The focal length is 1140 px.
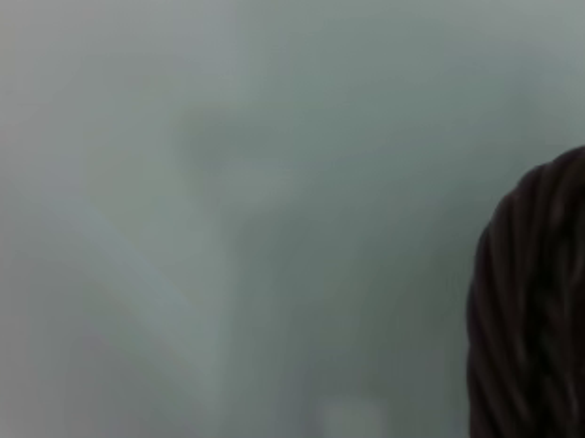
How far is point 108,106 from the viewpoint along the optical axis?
0.32 meters

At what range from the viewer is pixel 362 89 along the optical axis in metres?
0.33

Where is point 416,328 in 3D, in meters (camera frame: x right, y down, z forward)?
(0.034, 0.030, 0.308)

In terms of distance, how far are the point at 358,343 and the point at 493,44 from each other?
0.10 m

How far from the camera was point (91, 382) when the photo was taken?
0.29 meters

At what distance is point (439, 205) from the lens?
12.69 inches

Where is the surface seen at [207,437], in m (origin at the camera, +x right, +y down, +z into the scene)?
(-0.022, 0.056, 0.289)

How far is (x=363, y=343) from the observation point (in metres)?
0.30

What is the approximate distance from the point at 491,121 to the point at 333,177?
5.1 cm

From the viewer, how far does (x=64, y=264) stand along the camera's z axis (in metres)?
0.30

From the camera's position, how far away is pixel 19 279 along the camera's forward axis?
0.980ft

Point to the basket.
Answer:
(531, 397)

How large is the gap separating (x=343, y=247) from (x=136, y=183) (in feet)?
0.19

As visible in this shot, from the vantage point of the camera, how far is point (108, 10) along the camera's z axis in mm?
331
